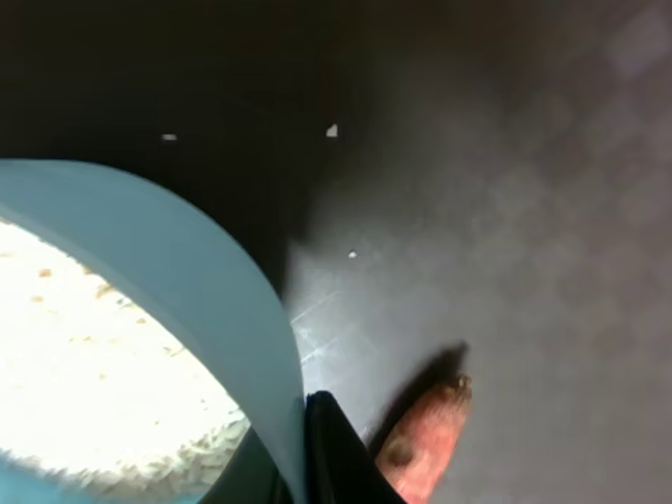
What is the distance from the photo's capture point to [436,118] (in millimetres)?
112

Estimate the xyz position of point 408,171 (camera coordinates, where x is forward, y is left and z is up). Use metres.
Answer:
(0.116, -0.018, 0.020)

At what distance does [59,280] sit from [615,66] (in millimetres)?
141

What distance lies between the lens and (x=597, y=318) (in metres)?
0.141

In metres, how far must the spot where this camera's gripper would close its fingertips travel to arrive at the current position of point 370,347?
0.047

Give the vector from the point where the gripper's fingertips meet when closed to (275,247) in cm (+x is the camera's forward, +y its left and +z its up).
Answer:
(2.6, 0.7, 3.5)

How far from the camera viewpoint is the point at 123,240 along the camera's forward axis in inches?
2.64

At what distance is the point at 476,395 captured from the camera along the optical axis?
14.9 cm

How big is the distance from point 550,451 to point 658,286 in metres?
0.066

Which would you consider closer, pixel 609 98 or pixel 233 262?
pixel 233 262

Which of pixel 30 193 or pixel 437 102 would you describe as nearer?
pixel 30 193

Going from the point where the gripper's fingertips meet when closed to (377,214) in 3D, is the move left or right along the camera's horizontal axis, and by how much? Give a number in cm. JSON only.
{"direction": "right", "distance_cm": 2.0}

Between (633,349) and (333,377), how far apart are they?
0.093m

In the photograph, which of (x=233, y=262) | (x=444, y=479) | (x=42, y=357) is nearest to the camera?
(x=233, y=262)

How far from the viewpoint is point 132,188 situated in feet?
0.294

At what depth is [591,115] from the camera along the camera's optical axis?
11.5 cm

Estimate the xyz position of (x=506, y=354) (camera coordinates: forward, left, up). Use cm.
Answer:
(14.3, -5.1, -3.1)

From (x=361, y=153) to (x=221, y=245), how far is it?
42mm

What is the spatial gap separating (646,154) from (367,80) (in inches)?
2.91

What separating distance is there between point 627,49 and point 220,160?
98 millimetres

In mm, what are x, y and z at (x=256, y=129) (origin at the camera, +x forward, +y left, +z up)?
(108, 19, 29)

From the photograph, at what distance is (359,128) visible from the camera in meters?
0.110

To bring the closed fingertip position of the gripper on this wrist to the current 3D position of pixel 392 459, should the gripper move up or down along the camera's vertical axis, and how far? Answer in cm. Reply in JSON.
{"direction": "down", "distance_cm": 2.8}

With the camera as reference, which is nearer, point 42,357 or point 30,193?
point 30,193

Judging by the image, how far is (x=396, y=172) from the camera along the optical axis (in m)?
0.116

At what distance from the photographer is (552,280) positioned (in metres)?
0.134

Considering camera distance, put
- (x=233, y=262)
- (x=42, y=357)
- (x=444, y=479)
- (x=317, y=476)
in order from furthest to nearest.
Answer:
(x=444, y=479), (x=42, y=357), (x=233, y=262), (x=317, y=476)
